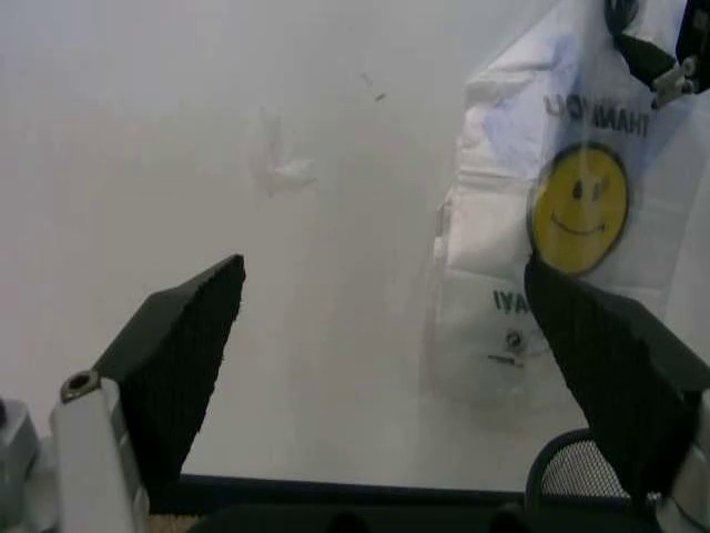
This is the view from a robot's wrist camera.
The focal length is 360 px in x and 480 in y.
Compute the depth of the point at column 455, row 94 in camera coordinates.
Around 40.1cm.
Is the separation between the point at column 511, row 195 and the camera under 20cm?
Nope
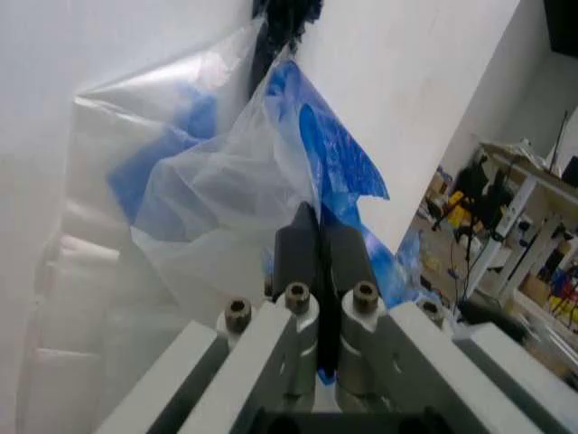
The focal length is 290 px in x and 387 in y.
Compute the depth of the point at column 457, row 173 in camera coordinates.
Around 411.7cm.
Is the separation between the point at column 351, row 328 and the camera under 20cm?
Yep
